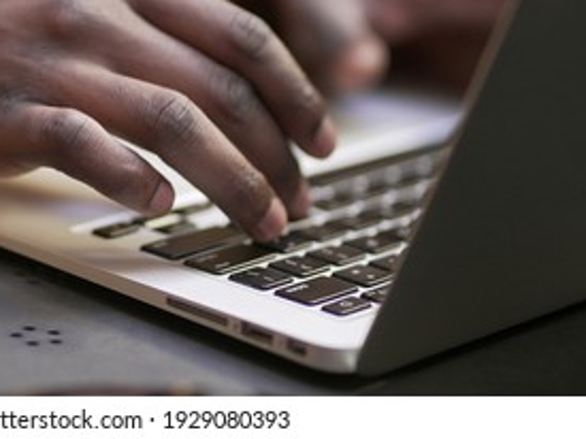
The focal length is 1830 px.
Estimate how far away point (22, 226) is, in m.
0.600
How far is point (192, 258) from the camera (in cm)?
56.8
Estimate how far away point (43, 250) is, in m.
0.579
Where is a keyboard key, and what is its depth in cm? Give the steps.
Location: (192, 241)
Opposite edges: (143, 250), (241, 235)
Span in pixels = √((241 − 143)² + (250 − 235)²) = 99 px
Real span ≈ 3.1 cm
Depth = focal length × real span ÷ span in pixels = 1830 × 3.1 ÷ 99 = 57.3 cm
